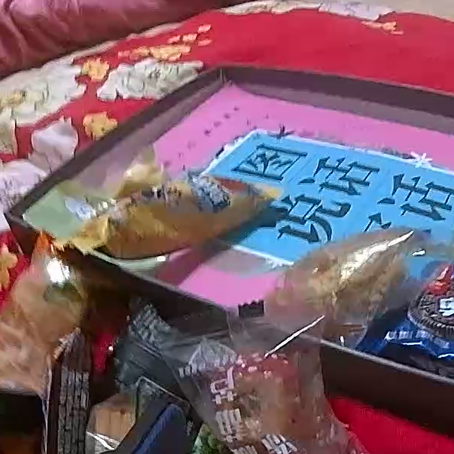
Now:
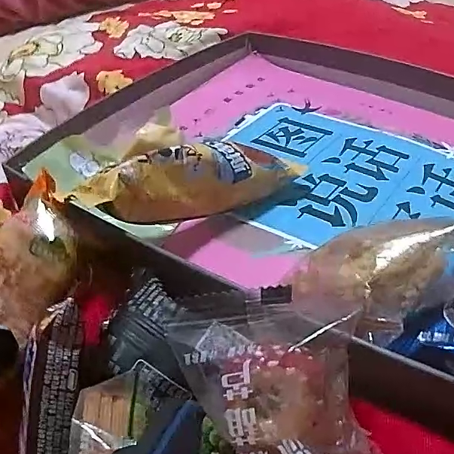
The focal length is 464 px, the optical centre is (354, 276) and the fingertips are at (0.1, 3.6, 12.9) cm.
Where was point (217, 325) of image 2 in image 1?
[206, 341]
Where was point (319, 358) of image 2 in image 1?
[293, 361]
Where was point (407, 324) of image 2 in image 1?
[373, 326]
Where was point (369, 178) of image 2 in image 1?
[342, 195]
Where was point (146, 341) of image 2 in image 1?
[146, 361]
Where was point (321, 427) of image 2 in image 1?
[301, 423]
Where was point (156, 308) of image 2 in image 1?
[152, 331]
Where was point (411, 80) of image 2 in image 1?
[380, 96]
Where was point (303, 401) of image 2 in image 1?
[280, 400]
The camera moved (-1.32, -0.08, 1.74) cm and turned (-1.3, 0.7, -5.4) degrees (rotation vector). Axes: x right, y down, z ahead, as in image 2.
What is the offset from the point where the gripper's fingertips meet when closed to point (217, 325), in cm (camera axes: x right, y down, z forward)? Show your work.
In image 1: (206, 341)
Lens distortion: too large to triangulate
Estimated depth ≈ 12.4 cm
Right of the camera ≈ -3.8 cm
Down from the camera ≈ 1.4 cm
From the fingertips = (right, down, depth) − fingertips = (-3.8, 1.4, 12.4) − (0.1, 3.6, 12.9) = (-3.9, -2.2, -0.5) cm
Between the fingers? no
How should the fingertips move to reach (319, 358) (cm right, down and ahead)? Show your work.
In image 1: (293, 361)
Lens distortion: small
Corrected for the turn = (293, 361) rotated by (1.3, -0.7, 5.4) degrees = (280, 344)
Parallax in x = 280 − 319 = -39 px
Pixels from centre = 280 − 354 = -74 px
Depth = (focal length × move right − pixels from centre × move ahead) ÷ parallax = (464 × (-1.32) − (-74) × 1.74) ÷ (-39) = (-612.48 − (-128.76)) ÷ (-39) = -483.72 ÷ (-39) = 12.4 cm
Right of the camera = (x − centre x) × depth ÷ focal length = (319 − 354) × 12.4 ÷ 464 = -0.9 cm
Down from the camera = (y − centre y) × depth ÷ focal length = (358 − 276) × 12.4 ÷ 464 = 2.2 cm
From the fingertips = (right, down, depth) − fingertips = (-0.9, 2.2, 12.4) − (0.1, 3.6, 12.9) = (-1.0, -1.4, -0.5) cm
Between the fingers? maybe
